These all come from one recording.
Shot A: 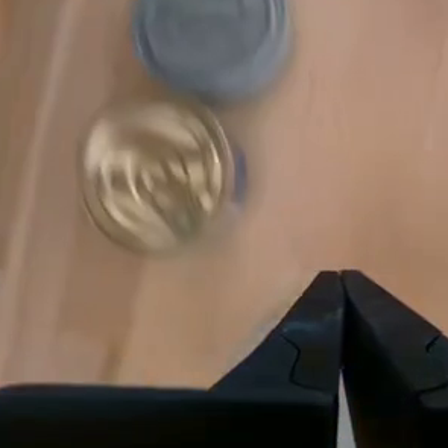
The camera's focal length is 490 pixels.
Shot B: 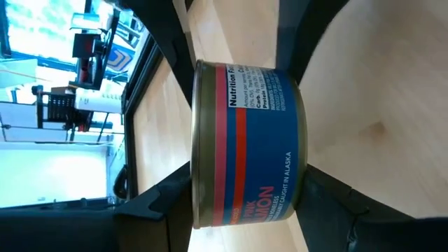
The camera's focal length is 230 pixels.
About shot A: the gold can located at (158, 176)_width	0.079 m
